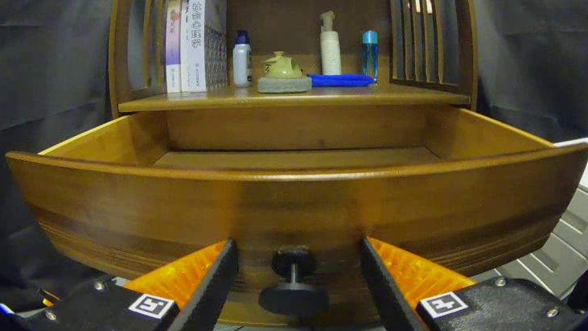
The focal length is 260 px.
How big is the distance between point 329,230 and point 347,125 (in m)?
0.324

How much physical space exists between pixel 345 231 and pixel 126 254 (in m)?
0.168

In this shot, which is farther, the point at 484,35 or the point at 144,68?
the point at 484,35

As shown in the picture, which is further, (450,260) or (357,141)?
(357,141)

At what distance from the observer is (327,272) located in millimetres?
162

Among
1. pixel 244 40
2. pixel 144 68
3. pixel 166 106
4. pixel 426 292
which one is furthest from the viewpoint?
pixel 244 40

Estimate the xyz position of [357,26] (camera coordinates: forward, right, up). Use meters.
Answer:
(0.573, 0.165, 0.405)

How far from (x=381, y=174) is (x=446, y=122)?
1.018 feet

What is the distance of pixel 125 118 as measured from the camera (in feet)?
1.021

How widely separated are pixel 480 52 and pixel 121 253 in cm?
125.3

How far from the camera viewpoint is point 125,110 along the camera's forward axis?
1.048 feet

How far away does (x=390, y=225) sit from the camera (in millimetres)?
146

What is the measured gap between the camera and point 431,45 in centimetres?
40.7

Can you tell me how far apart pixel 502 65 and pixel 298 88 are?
104.1cm

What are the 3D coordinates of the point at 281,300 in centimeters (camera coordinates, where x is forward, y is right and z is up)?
(12.5, -0.7, -8.4)

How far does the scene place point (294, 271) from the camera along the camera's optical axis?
142 millimetres

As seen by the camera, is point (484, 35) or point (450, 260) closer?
point (450, 260)

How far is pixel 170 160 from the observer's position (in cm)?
42.0

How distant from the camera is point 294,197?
138mm

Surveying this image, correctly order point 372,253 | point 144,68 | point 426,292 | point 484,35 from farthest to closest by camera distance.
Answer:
point 484,35
point 144,68
point 372,253
point 426,292

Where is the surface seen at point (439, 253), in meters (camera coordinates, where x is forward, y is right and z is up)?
(0.159, 0.103, -0.076)

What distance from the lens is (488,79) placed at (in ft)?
2.725

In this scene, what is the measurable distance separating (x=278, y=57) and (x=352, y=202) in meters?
0.474
